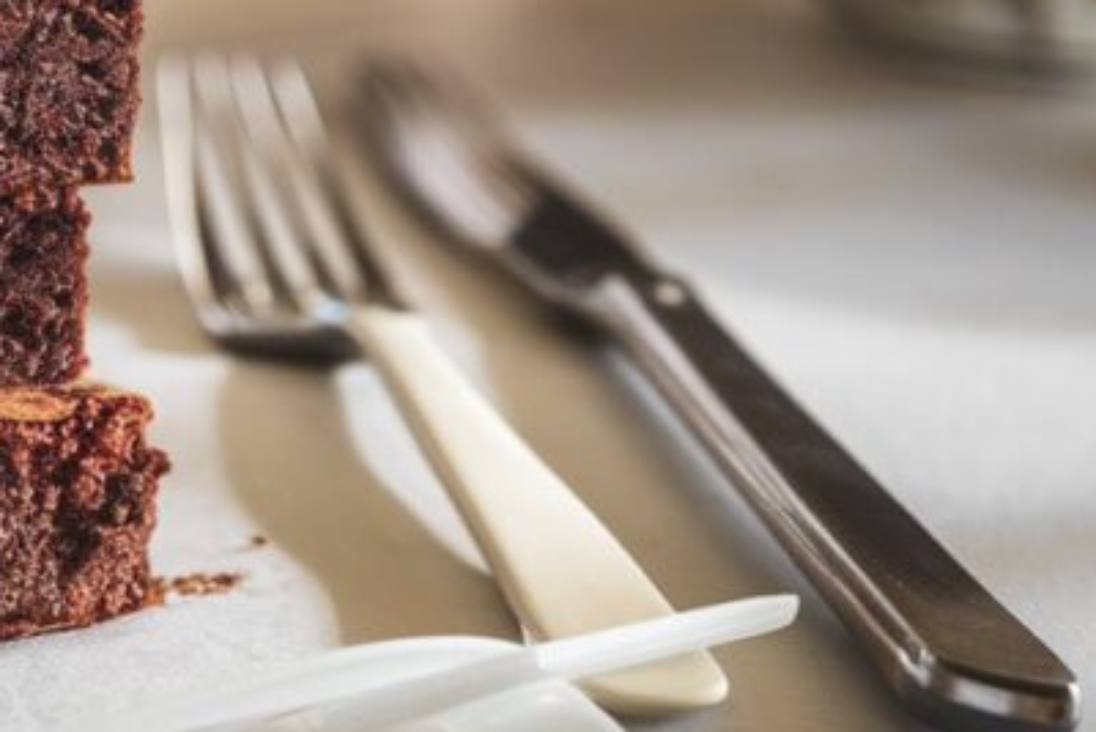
Seen from the camera, the table knife at pixel [730, 420] lies at a depth of 51.0 centimeters.
From the viewpoint of this photo, the point at [415, 541] is 50.4 centimeters away.
From the viewpoint of this photo, the metal fork at pixel [354, 308] is 54.8 centimeters away.
As far as I can tell, the point at [275, 283] is 55.9 centimeters from the camera.
